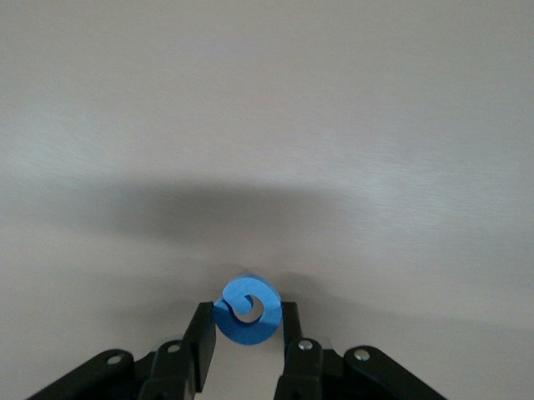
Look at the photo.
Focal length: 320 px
How wide do my fingers need to spread to hold the curled blue letter?
1: 0.2 inches 2: 1.2 inches 3: 0.4 inches 4: 0.7 inches

2

